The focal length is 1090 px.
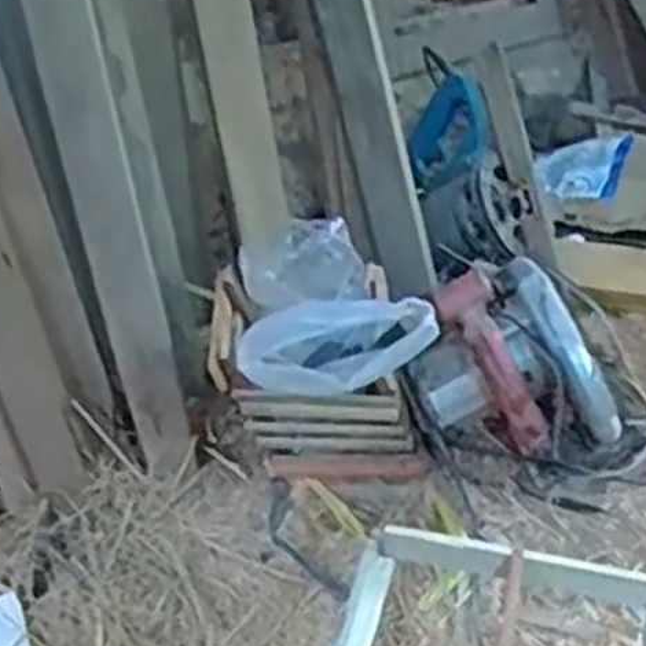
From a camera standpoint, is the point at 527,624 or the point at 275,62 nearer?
the point at 527,624

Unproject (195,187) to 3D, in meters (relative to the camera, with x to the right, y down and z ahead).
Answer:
(-0.177, -0.187, 1.568)

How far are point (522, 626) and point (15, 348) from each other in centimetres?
65.7

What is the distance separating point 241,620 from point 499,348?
1.304ft

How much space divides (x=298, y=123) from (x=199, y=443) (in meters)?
0.645

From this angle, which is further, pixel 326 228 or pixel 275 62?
pixel 275 62

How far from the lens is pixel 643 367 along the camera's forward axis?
54.05 inches

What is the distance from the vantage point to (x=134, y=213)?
4.063 ft

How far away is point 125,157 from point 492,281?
1.422 feet

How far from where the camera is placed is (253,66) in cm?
140.4

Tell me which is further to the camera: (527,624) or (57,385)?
(57,385)

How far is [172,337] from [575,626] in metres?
0.558

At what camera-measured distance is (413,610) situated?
1.124m

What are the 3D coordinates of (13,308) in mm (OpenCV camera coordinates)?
(-355, -14, 1280)

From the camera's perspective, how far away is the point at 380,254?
4.872 ft

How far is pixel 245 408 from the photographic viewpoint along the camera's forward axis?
3.955 feet

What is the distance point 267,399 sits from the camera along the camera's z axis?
3.871 ft

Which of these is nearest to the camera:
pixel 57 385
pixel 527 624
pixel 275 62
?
pixel 527 624

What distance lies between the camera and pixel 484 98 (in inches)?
60.47

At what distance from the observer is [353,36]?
1356 millimetres

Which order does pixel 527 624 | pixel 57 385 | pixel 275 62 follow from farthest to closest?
1. pixel 275 62
2. pixel 57 385
3. pixel 527 624

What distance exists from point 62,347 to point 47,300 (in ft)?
0.184

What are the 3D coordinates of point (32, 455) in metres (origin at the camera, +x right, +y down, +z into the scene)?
(-0.330, 0.152, 1.249)
